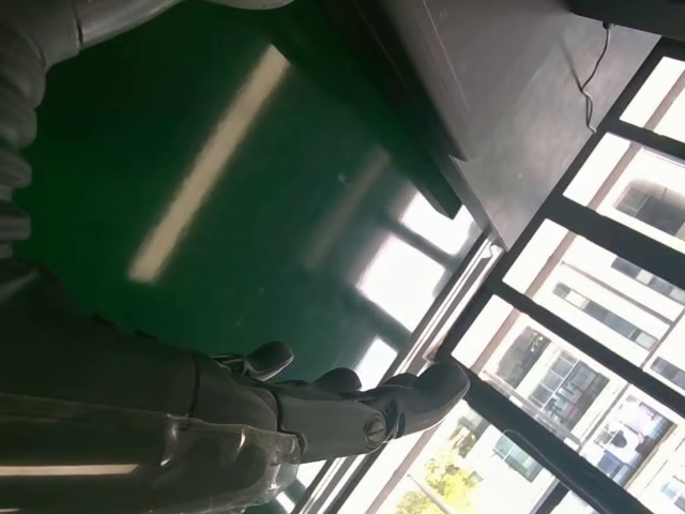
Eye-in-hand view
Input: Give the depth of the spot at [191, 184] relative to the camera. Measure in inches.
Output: 10.5
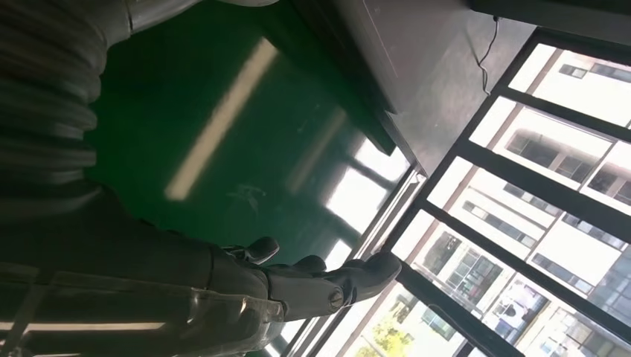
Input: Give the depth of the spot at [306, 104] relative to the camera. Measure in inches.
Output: 13.2
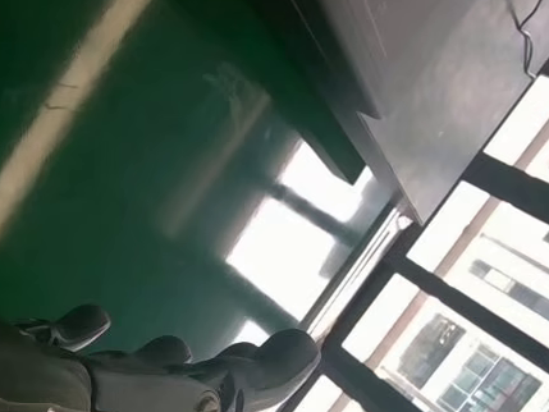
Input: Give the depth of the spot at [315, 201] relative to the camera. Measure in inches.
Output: 19.6
